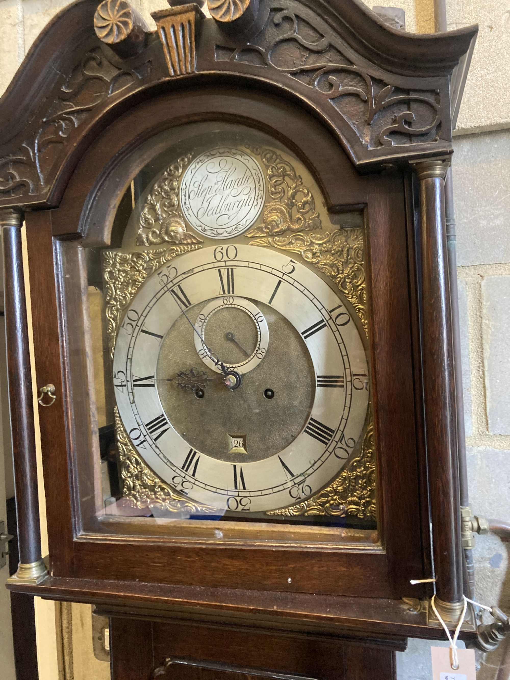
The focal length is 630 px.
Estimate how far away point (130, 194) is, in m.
0.818
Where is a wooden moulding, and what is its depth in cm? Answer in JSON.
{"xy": [250, 607], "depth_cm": 72.6}
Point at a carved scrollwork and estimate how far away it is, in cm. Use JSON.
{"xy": [340, 81], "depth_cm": 70.8}
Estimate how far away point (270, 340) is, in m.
0.790
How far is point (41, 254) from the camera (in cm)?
81.0
